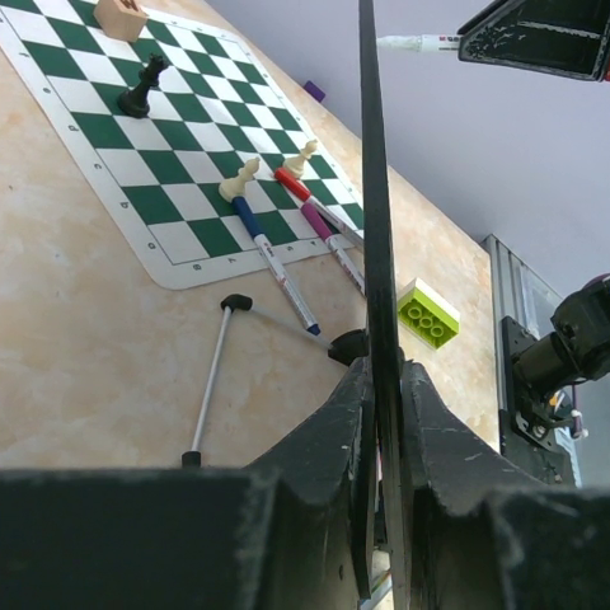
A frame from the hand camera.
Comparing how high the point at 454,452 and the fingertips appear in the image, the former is lower.
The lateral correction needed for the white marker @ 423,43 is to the right.
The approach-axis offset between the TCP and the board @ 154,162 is 29.8 centimetres.
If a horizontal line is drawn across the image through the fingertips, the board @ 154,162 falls above it.
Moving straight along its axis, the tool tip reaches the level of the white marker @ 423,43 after 24.6 centimetres.
